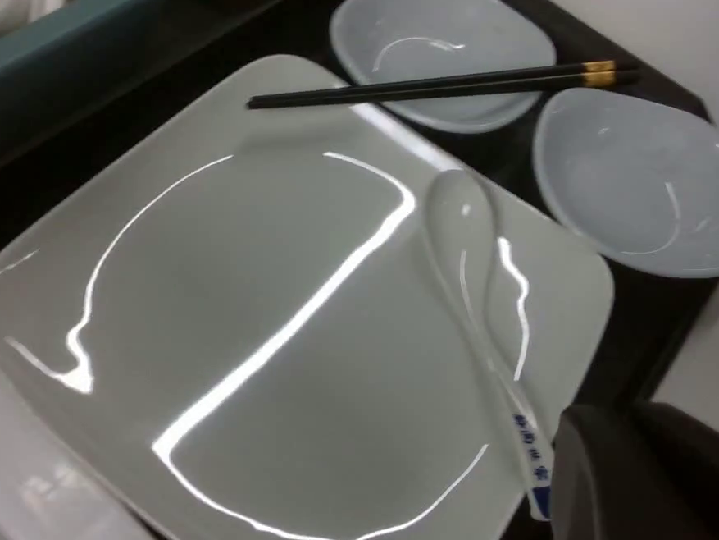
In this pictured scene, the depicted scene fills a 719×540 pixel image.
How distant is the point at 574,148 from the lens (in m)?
0.449

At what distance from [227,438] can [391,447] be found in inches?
2.87

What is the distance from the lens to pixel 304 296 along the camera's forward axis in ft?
1.183

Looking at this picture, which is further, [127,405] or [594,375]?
[594,375]

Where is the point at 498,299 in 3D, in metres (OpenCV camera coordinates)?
(0.072, 0.016, 0.388)

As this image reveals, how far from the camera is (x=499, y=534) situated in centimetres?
31.8

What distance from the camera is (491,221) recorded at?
15.51 inches

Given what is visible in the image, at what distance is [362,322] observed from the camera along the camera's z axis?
360mm

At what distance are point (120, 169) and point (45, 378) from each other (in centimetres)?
11.1

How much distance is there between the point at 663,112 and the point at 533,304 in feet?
0.532

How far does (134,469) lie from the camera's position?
0.303 m

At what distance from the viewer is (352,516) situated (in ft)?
1.031

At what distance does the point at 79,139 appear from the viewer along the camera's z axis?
38.2 cm

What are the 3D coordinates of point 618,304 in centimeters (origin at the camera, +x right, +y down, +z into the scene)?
(14.0, 1.9, 40.8)

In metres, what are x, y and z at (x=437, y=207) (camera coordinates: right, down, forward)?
(0.040, -0.032, 0.384)

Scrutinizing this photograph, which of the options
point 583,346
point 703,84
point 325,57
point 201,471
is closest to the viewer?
point 201,471

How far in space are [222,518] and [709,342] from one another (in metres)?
0.277

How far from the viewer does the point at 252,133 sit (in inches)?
15.79

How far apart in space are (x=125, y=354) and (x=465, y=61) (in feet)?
0.941

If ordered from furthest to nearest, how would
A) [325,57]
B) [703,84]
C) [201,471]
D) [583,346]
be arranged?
[703,84] > [325,57] > [583,346] > [201,471]

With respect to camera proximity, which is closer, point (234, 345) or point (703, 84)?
point (234, 345)

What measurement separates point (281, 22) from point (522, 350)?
25.5 cm

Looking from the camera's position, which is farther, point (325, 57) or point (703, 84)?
point (703, 84)
